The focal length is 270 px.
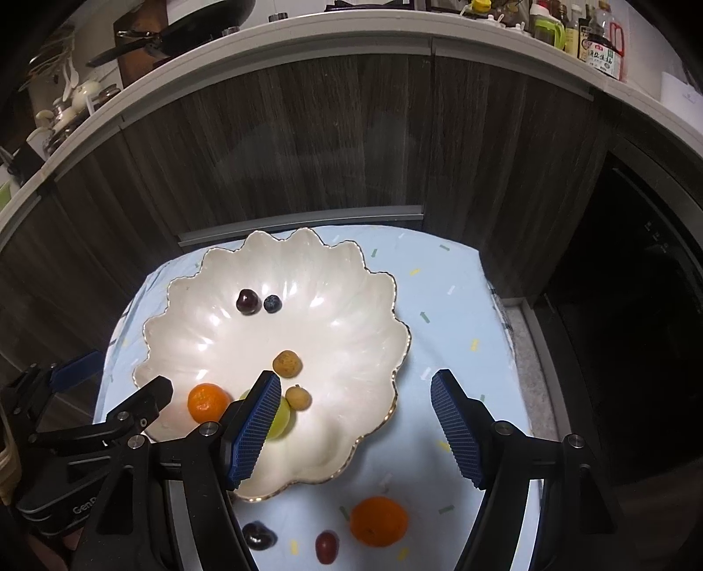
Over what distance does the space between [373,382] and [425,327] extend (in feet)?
0.320

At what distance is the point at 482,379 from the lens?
24.9cm

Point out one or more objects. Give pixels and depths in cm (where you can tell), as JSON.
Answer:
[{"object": "dark appliance", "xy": [637, 308]}, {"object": "light blue patterned cloth", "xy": [448, 316], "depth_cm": 29.9}, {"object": "mandarin", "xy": [208, 401], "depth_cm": 22.1}, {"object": "dark cherry", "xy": [259, 536]}, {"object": "white scalloped plate", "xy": [352, 316], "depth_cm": 29.3}, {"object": "green fruit", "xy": [281, 422], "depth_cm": 21.3}]

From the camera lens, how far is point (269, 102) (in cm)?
34.2

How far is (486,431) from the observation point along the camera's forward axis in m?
0.073

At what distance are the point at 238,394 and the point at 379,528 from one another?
0.633ft

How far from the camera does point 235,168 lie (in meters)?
0.435

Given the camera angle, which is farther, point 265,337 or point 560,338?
point 560,338

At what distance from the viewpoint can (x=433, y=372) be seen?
26.2 centimetres

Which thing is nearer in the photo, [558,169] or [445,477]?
[445,477]

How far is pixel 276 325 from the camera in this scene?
1.018 ft

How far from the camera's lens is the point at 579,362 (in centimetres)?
51.3

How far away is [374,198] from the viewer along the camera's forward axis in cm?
51.2

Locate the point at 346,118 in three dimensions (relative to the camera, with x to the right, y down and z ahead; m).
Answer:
(-0.015, -0.306, 0.378)

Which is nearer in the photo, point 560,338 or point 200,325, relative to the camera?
point 200,325

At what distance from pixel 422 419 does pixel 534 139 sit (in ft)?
1.744

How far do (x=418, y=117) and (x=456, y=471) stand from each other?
498 millimetres

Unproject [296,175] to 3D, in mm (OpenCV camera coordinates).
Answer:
(-112, -239, 463)
